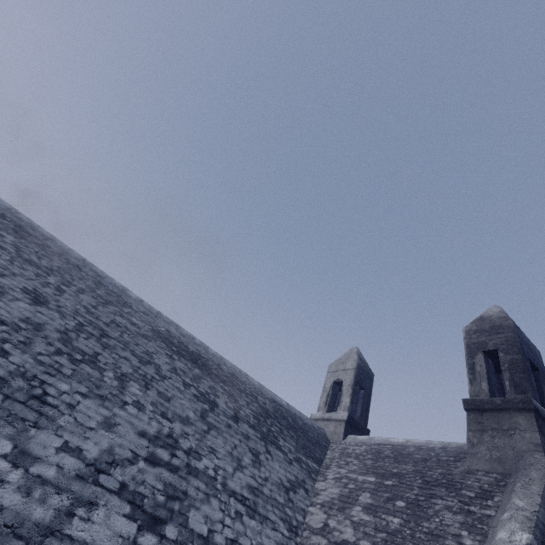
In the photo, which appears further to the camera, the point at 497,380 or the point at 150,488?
the point at 497,380

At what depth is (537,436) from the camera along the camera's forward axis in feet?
17.5

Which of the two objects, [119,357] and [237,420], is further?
[237,420]

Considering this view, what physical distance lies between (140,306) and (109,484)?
5.15 meters

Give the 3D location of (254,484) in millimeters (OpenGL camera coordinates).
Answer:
(-350, -4057, -5203)

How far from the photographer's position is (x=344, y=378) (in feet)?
37.3

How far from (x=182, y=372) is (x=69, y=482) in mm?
3530

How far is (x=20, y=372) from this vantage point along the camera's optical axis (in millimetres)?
3738

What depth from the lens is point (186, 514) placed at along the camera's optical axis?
3.80 m

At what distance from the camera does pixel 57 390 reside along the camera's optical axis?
154 inches

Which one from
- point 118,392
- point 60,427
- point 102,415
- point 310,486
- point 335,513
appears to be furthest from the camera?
point 310,486

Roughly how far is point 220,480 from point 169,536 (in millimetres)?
1373

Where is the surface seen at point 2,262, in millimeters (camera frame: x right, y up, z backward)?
(-5332, 194, -5391)

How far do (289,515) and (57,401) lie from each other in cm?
460

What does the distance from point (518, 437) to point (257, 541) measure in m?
5.40

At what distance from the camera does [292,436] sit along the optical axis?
26.0ft

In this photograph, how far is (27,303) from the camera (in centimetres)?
492

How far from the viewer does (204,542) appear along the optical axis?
3.66m

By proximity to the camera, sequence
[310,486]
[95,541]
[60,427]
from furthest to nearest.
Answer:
[310,486] → [60,427] → [95,541]

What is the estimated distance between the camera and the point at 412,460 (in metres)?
6.73

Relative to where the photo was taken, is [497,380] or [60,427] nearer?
[60,427]

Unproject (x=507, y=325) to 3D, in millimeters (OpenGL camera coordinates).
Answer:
(6245, -1417, -7254)

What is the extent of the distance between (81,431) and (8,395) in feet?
3.20
